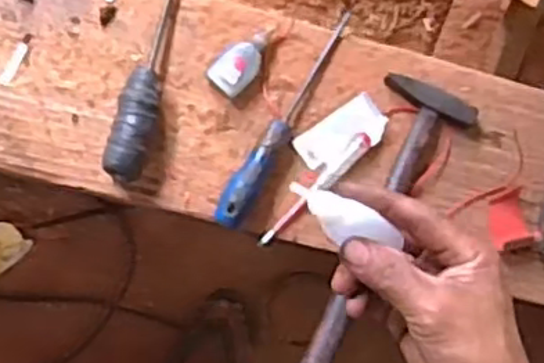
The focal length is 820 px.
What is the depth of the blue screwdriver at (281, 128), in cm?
72.9
